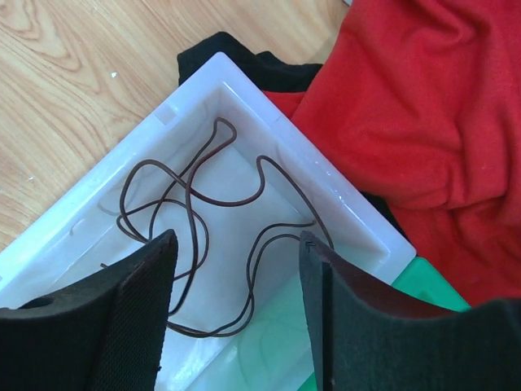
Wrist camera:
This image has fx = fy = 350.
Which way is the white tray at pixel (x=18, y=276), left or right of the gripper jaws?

Left.

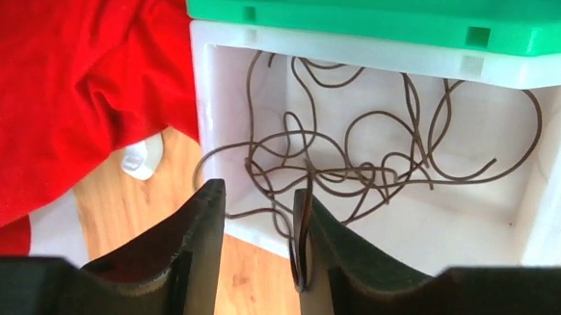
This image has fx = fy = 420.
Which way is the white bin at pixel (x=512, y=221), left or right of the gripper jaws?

Right.

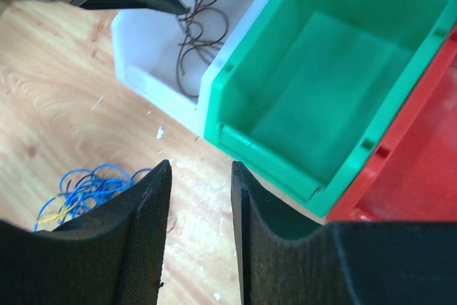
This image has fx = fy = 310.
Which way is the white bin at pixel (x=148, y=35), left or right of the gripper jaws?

Left.

